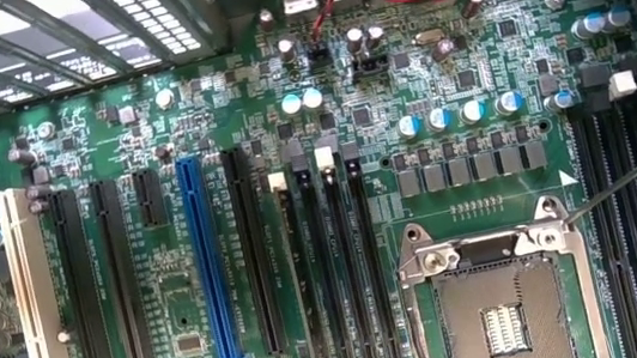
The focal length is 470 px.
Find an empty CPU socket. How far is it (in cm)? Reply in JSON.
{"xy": [504, 320], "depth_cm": 19.6}
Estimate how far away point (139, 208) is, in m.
0.203
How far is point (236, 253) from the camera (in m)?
0.209
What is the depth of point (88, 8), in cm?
14.6
